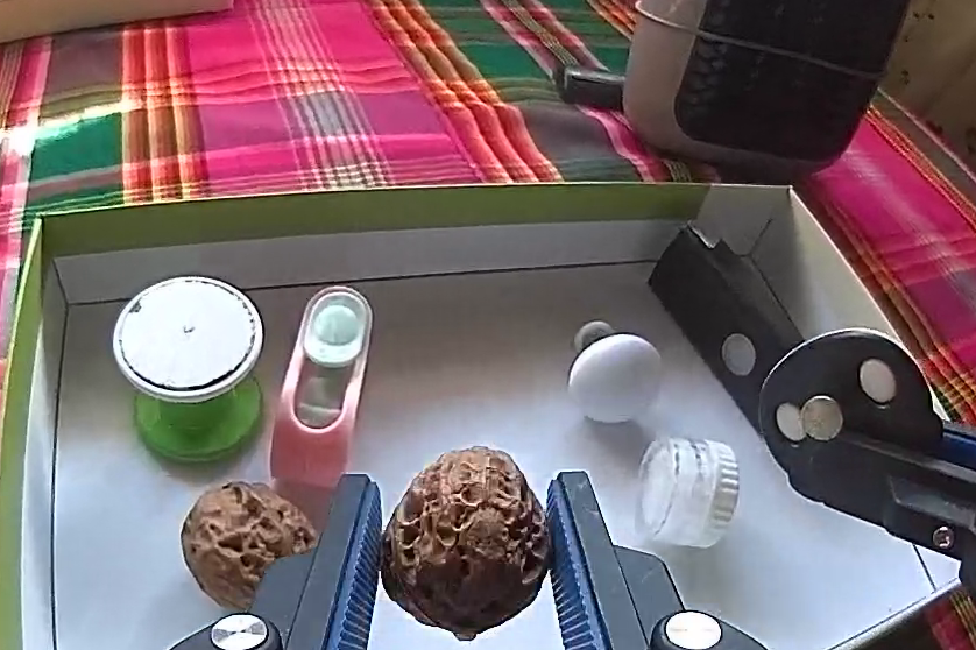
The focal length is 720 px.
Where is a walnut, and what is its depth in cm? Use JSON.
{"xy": [469, 537], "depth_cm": 10.4}
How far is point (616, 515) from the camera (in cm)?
17.7
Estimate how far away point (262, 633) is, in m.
0.078
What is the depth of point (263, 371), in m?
0.186
